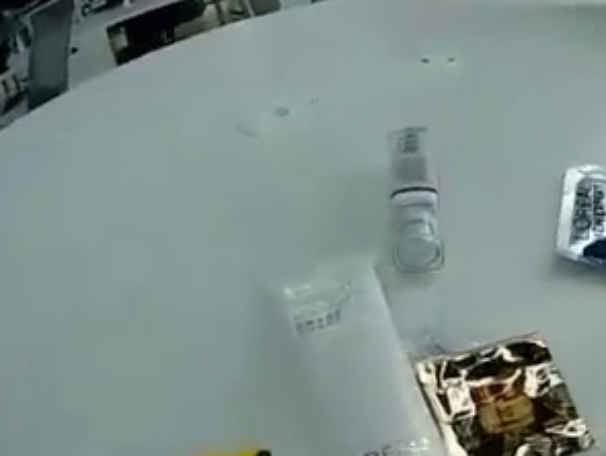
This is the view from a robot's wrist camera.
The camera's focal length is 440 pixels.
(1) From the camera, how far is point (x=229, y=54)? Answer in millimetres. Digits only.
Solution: 683
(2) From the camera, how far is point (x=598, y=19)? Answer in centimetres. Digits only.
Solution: 66.8
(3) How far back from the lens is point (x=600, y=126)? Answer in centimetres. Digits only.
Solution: 32.3
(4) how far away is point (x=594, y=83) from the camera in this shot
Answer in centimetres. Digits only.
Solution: 40.1
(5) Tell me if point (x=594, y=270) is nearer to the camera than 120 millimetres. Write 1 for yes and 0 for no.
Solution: 0
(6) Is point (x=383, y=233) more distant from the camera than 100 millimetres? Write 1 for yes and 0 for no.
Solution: 1
